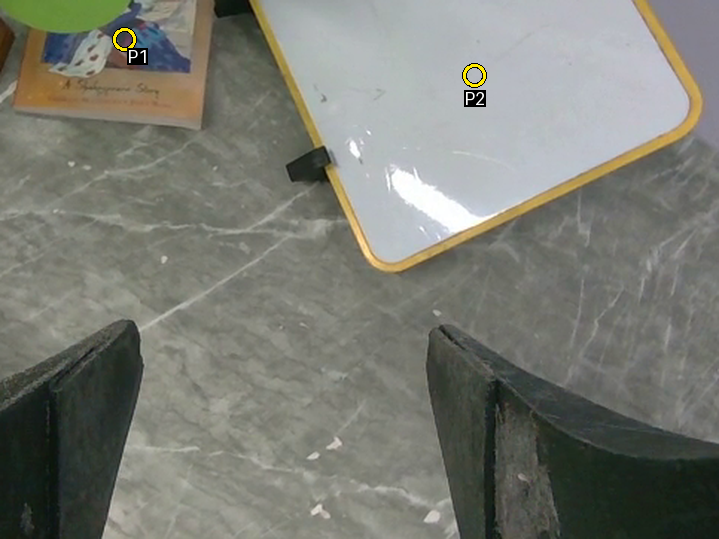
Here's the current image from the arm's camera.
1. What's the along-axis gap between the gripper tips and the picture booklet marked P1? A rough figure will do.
12 inches.
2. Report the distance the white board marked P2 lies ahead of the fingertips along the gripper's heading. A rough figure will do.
10 inches.
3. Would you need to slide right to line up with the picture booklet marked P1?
No.
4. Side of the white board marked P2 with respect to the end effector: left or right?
Right.
